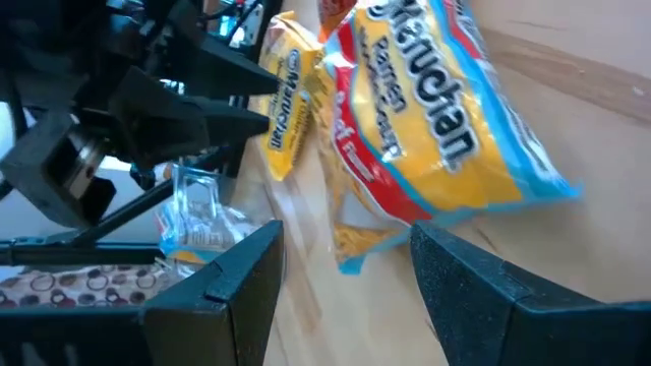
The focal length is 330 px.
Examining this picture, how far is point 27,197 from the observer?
14.2 cm

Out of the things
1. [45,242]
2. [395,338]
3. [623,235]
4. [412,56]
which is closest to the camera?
[623,235]

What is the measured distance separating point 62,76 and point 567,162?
238 millimetres

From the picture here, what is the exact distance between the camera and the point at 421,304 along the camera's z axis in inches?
6.89

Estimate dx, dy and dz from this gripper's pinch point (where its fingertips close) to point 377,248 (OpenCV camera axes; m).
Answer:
(0.018, 0.016, 0.063)

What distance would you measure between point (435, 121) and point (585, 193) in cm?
5.7

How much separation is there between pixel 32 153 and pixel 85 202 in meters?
0.033

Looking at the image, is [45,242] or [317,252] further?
[45,242]

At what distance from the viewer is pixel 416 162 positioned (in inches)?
5.35

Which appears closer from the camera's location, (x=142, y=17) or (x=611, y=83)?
(x=611, y=83)

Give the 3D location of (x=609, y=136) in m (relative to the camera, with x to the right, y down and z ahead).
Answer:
(0.096, -0.015, 0.110)

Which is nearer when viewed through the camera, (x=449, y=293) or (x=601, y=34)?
(x=449, y=293)

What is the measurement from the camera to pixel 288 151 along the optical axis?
0.322 metres

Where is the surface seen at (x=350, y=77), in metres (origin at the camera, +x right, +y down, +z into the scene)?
(0.014, -0.054, 0.169)

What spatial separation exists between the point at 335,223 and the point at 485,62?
103 millimetres

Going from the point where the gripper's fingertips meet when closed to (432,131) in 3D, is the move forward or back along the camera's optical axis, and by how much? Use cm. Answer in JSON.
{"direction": "forward", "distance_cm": 2.2}

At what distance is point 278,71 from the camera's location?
1.013 ft

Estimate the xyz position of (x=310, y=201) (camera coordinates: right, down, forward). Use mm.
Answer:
(-11, 18, 307)

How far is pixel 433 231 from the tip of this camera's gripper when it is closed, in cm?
2.6

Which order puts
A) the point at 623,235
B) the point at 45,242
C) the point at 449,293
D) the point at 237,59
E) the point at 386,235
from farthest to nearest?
the point at 45,242
the point at 237,59
the point at 386,235
the point at 623,235
the point at 449,293

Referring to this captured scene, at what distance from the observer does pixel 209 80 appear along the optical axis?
22.4 centimetres

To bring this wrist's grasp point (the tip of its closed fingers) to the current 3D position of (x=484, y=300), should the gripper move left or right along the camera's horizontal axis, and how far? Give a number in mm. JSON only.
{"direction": "right", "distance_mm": 23}

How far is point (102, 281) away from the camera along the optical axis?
8.157ft

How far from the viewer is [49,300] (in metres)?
2.296

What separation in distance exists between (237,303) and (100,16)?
198 millimetres

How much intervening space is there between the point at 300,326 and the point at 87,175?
215mm

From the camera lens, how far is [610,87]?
111 mm
